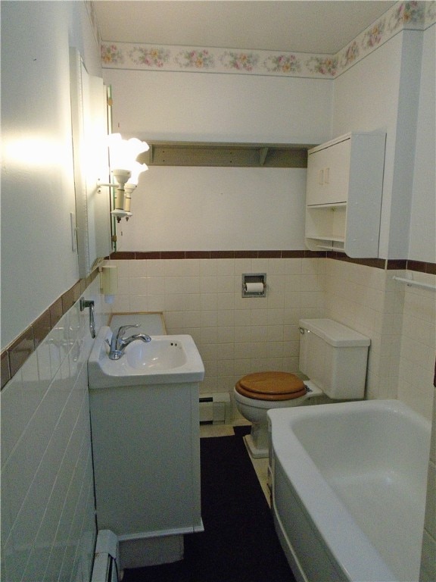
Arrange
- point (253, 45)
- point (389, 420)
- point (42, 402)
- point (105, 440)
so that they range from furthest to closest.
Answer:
point (253, 45)
point (389, 420)
point (105, 440)
point (42, 402)

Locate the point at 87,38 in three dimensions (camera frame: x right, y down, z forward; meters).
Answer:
(-0.58, -1.12, 1.72)

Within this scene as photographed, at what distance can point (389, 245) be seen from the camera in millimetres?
2053

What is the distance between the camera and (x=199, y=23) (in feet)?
6.97

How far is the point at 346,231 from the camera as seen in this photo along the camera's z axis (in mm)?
2135

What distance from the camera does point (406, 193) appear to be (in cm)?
203

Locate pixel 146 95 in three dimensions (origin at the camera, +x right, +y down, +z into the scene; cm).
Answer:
(-45, -122, 245)

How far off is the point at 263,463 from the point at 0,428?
208cm

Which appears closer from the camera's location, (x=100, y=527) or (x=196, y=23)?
(x=100, y=527)

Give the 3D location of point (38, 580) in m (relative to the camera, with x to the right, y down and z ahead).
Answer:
(-0.34, 0.55, 0.74)

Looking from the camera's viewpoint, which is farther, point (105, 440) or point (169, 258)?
point (169, 258)

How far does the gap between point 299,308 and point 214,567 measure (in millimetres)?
1689

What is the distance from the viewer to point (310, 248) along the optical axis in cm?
275

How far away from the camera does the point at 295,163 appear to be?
8.84ft

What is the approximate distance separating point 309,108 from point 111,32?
131 centimetres

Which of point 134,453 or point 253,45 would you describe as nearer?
point 134,453

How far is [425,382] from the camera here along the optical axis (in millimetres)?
1927

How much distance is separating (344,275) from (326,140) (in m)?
0.92

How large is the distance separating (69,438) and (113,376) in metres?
0.44

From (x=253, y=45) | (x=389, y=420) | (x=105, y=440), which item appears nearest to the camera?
(x=105, y=440)

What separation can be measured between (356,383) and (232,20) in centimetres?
214

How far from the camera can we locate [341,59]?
8.13 ft

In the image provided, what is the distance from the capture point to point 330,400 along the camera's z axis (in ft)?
8.38
